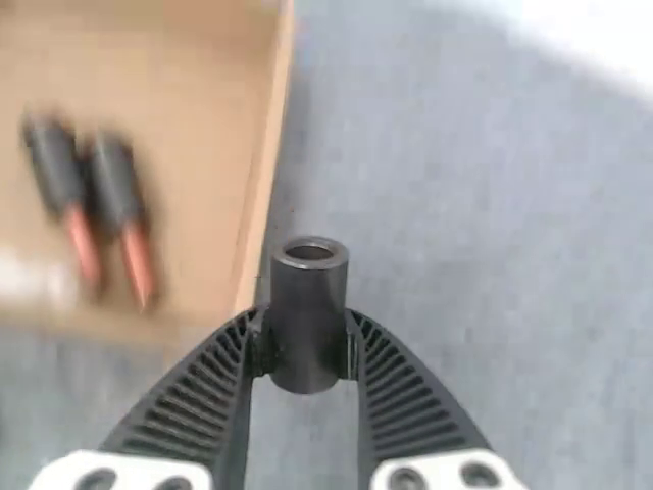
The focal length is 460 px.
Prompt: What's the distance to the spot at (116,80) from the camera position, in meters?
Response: The camera is 0.235 meters from the spot at (116,80).

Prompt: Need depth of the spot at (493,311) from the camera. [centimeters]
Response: 24.3 centimeters or so.

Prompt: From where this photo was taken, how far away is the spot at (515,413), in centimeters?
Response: Estimated at 21.9 centimeters.

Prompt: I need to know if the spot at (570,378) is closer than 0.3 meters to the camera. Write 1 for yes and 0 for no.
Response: 1

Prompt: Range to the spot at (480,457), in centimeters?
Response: 7.6 centimeters, roughly.

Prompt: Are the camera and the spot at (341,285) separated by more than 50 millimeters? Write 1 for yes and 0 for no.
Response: 1

